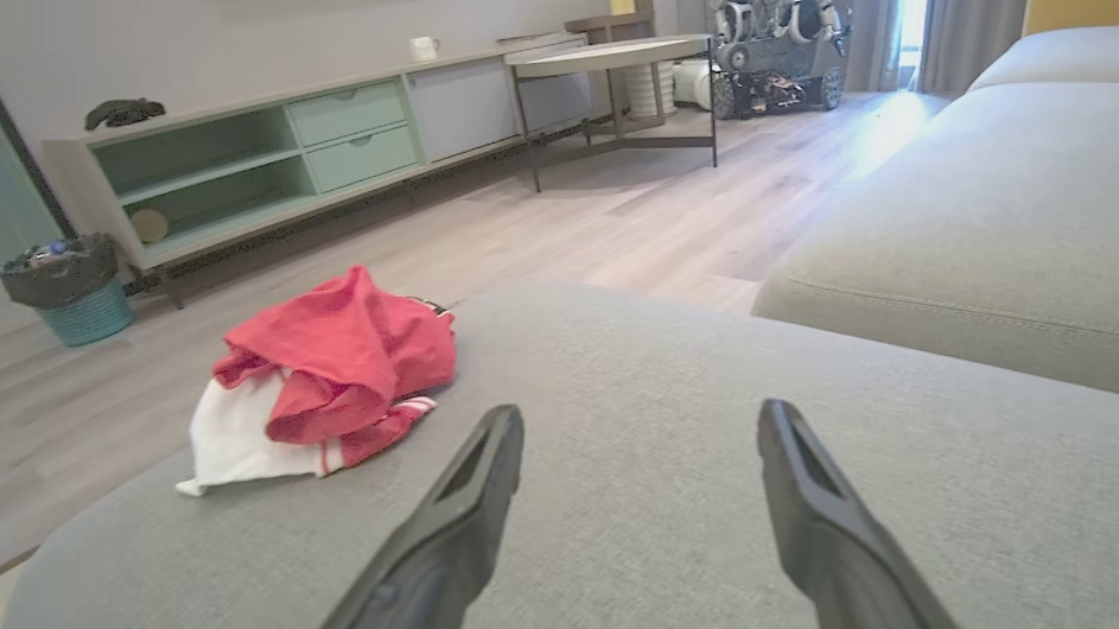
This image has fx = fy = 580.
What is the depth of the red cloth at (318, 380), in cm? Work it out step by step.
True span ~ 13.0 cm
Opposite edges: (265, 428), (409, 299)
Apparent span = sqrt((409 - 265)**2 + (428 - 299)**2) = 193 px
Depth = focal length * true span / apparent span = 580 * 13.0 / 193 = 39.1 cm
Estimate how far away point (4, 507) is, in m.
1.009
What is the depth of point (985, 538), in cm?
24.9
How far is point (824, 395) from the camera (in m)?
0.358
